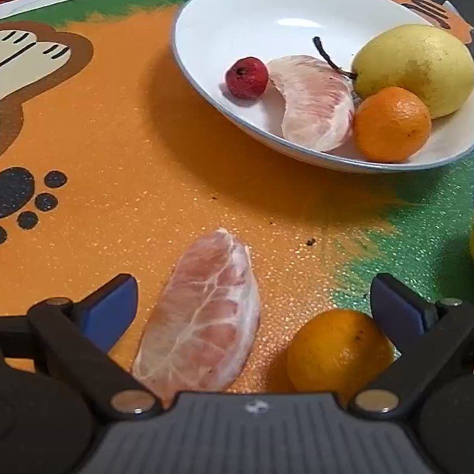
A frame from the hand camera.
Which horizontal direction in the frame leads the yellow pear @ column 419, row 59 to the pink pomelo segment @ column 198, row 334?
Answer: left
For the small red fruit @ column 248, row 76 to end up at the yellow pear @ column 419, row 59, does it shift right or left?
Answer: right
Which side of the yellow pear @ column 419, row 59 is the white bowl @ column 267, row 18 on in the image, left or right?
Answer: left
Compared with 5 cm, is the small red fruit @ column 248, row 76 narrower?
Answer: yes
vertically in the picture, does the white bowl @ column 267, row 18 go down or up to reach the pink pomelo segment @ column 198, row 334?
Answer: down
